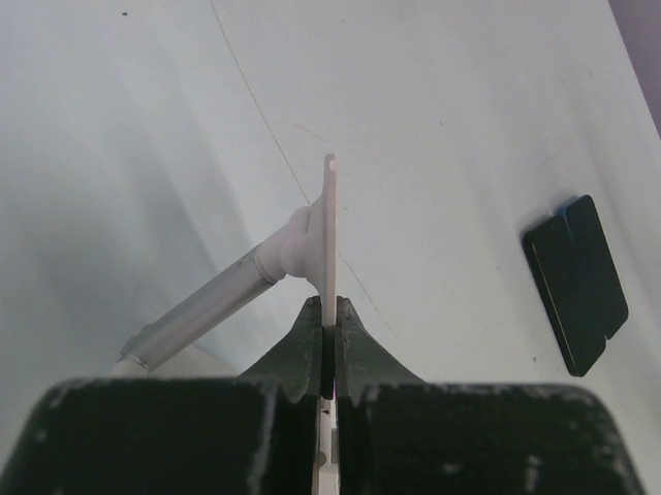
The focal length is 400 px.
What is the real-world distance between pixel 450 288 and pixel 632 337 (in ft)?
1.01

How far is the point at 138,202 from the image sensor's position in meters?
0.20

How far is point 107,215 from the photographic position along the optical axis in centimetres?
18.7

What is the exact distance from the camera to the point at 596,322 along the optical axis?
408 millimetres

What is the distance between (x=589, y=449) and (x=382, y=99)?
0.30 meters

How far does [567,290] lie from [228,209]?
13.13 inches

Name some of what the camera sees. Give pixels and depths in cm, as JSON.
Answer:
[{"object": "white stand", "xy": [331, 223], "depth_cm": 11.8}]

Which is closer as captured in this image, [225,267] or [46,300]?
[46,300]

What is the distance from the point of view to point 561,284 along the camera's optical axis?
38.3 cm

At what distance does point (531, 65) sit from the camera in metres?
0.45

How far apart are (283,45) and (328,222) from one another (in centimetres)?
19.3

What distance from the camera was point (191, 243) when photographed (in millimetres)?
206

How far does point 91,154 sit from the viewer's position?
0.617 feet

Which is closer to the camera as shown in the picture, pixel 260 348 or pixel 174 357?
pixel 174 357

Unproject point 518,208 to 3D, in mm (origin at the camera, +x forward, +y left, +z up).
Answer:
(380, -175, 40)

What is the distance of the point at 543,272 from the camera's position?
14.53 inches

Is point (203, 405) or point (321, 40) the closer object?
point (203, 405)

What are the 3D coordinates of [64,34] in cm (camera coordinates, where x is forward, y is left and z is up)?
(19.1, 12.9, 10.3)
